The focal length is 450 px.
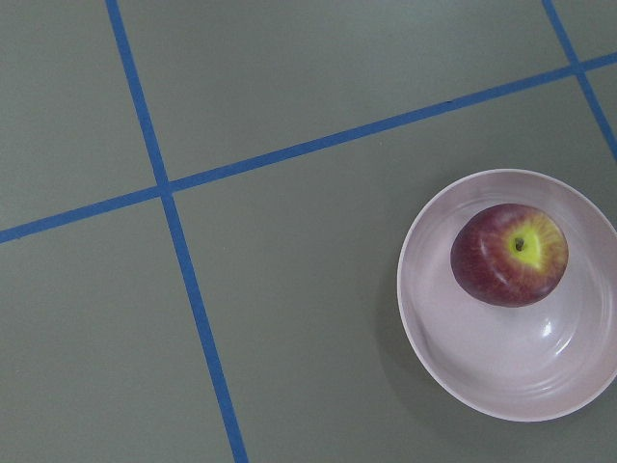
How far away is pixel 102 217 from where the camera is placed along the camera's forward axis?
1.217 feet

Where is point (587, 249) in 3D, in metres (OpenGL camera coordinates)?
(0.239, -0.014, -0.382)

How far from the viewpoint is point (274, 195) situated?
385 mm

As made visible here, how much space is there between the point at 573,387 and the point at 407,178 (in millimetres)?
215

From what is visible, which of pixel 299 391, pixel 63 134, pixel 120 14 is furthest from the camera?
pixel 120 14

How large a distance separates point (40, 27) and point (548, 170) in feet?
1.557

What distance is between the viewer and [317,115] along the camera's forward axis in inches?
15.77

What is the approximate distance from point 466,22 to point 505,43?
0.140 feet

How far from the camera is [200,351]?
357mm

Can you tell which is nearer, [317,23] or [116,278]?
[116,278]

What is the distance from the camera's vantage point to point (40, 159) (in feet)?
1.233

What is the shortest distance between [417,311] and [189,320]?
0.186 m

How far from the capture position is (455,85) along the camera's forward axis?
16.34 inches

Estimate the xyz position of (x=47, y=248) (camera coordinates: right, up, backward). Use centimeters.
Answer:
(-21.2, -1.2, -36.3)

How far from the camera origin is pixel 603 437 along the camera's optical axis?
0.366 metres

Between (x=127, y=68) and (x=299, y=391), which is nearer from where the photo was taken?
(x=299, y=391)

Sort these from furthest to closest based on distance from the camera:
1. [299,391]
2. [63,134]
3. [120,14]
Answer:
[120,14] → [63,134] → [299,391]

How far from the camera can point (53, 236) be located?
0.365m

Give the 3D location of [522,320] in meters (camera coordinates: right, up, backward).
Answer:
(0.178, -0.073, -0.374)

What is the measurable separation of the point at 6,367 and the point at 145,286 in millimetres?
119

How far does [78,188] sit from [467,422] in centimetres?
37.3

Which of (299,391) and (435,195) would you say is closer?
(299,391)

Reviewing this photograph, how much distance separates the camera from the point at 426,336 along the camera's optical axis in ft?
1.197
